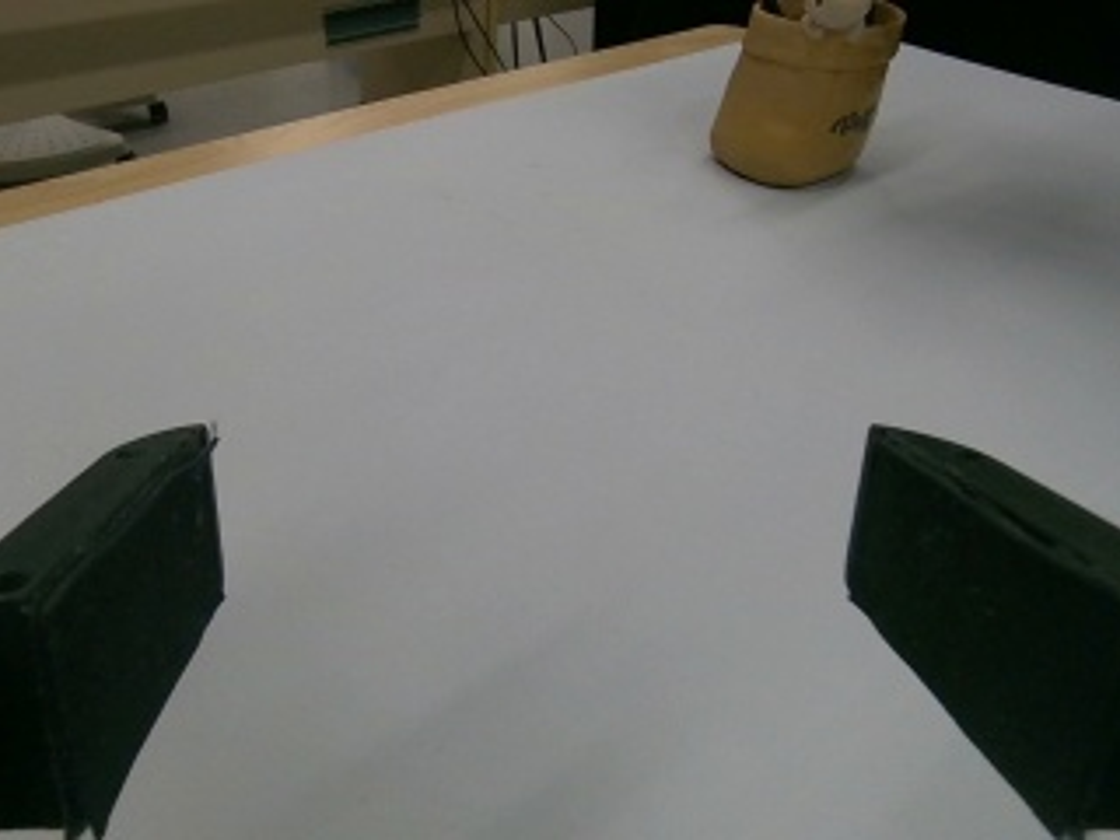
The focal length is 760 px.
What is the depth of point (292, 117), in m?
2.049
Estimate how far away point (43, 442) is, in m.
0.256
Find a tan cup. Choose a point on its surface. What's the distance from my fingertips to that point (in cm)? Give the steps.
Where the fingertips would meet: pixel (520, 469), depth ≈ 11.4 cm
Tan cup: pixel (803, 96), depth ≈ 37.0 cm
Forward = object depth - fingertip depth = 37.0 - 11.4 = 25.6 cm
Right of the fingertips ≈ 16.1 cm
Down from the fingertips ≈ -16.6 cm
Distance = sqrt(forward^2 + right^2 + down^2) = sqrt(25.6^2 + 16.1^2 + (-16.6)^2) = 34.5 cm
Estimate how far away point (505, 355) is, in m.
0.293
